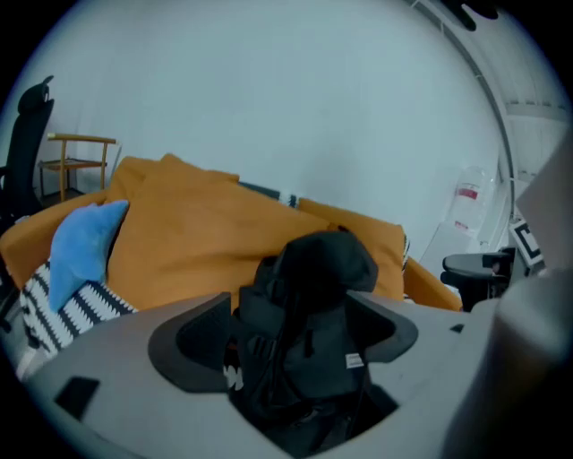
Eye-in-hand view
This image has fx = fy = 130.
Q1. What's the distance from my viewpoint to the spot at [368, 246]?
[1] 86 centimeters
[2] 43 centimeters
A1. 2

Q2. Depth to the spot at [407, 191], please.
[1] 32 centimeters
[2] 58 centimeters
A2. 2

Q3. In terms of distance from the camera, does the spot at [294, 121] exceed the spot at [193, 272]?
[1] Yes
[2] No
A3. 1

